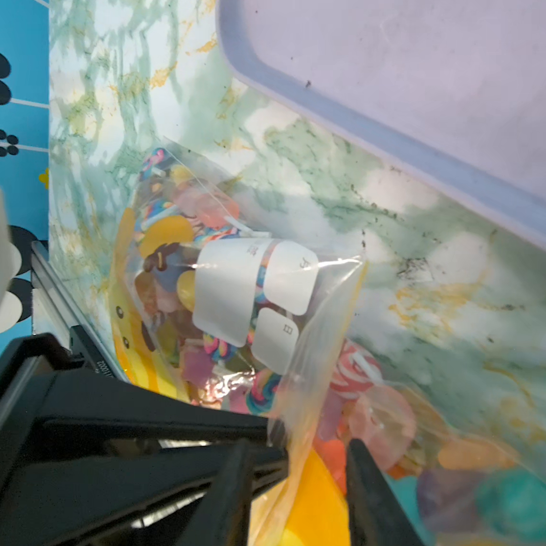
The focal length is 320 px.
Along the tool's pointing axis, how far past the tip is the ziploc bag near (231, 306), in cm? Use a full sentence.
Depth-wise, along the approach, the ziploc bag near (231, 306) lies in front of the fingers by 6.2 centimetres.
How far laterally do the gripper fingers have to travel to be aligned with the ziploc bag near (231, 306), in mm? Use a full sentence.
The left/right displacement of the ziploc bag near (231, 306) relative to the tool tip is 27 millimetres to the left.
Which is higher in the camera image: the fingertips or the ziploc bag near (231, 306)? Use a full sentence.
The ziploc bag near (231, 306) is higher in the camera image.
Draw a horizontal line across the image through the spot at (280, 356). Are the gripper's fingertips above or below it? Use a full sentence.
The gripper's fingertips appear below the spot at (280, 356) in the image.
